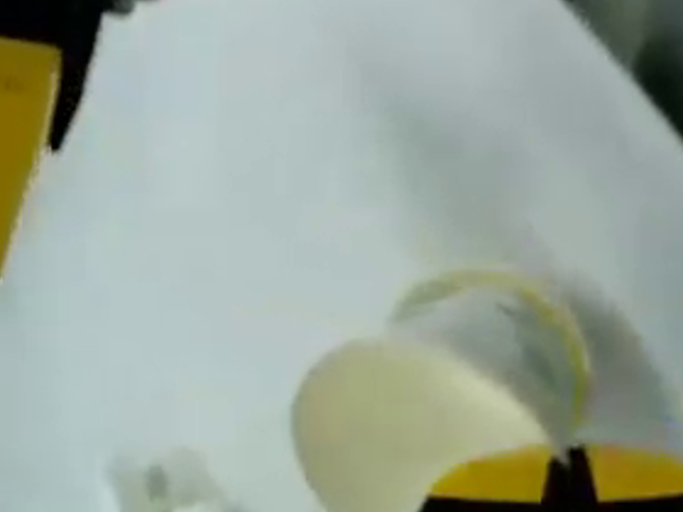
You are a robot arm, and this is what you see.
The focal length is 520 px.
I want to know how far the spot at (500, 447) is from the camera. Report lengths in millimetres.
97 mm
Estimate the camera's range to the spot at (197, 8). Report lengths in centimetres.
41 cm
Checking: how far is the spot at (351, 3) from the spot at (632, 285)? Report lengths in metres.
0.24 m
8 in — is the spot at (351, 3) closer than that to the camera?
no
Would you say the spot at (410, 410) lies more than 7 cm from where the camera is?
yes
